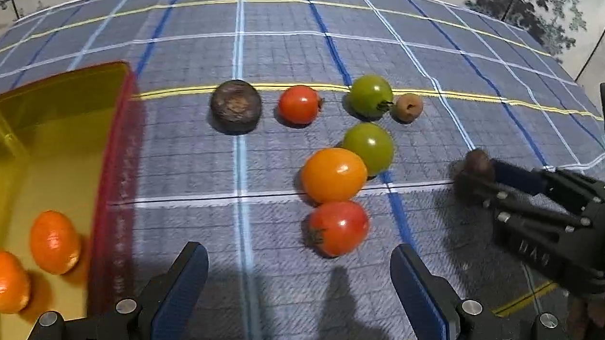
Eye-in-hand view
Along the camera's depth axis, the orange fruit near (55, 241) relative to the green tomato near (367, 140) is closer.
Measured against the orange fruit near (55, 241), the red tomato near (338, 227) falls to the right in the image.
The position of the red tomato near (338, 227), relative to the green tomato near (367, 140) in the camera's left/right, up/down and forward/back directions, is 0.9 in left, 1.9 in down and 1.4 in back.
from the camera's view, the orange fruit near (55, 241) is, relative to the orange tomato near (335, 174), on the left.
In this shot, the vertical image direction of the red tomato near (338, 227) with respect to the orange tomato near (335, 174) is down.
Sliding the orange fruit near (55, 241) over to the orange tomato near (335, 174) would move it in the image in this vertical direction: up.
